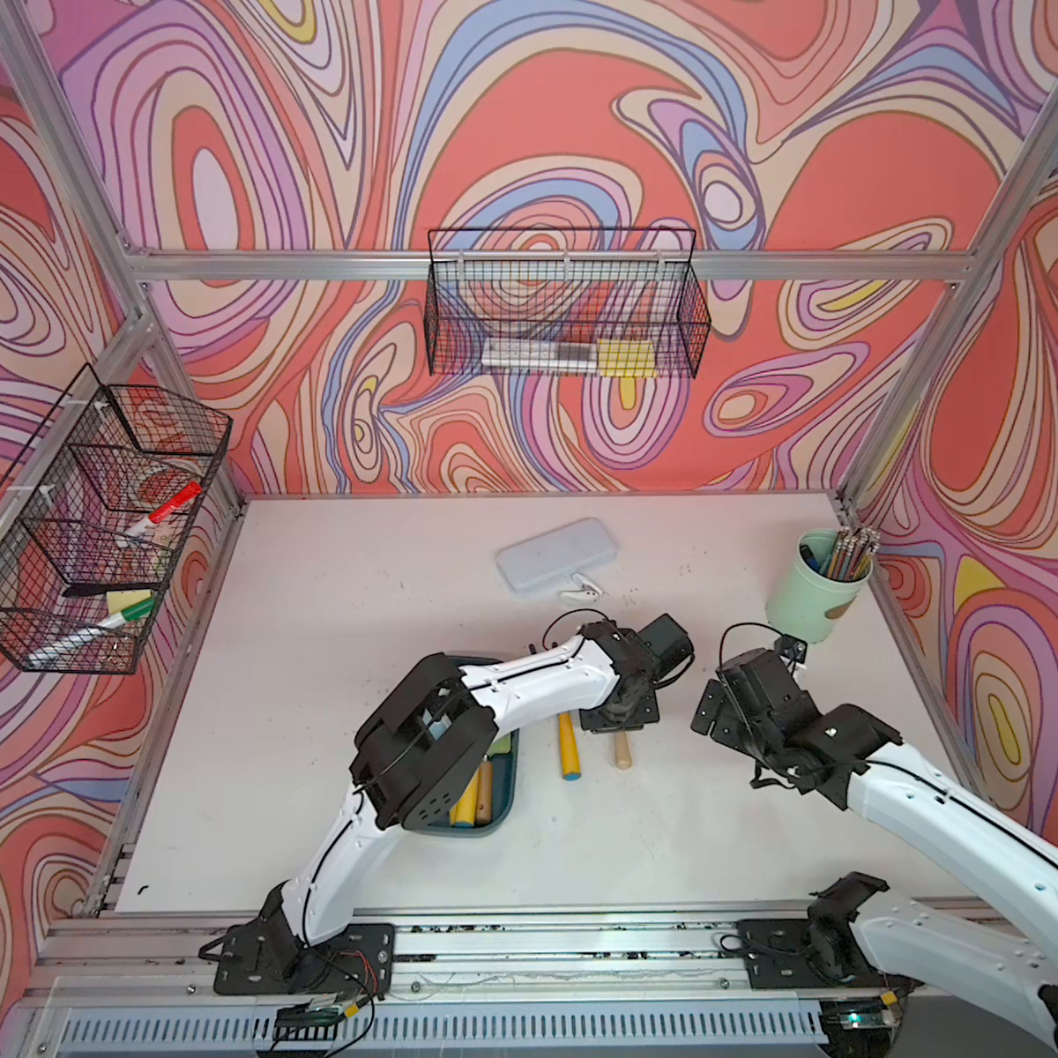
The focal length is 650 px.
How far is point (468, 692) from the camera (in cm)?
55.1
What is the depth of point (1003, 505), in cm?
88.1
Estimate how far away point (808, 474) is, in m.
1.255
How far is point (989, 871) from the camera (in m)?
0.465
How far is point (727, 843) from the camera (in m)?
0.838
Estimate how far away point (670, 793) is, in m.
0.879
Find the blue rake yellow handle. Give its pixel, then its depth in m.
(571, 770), 0.877 m
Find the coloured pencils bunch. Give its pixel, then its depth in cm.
(850, 557), 92.5 cm
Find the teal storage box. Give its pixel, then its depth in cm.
(502, 778), 88.0 cm
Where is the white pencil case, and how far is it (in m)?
(547, 557), 1.124 m
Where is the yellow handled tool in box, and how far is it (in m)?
(465, 811), 0.817 m
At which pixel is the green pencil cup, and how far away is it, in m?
(808, 604), 0.947 m
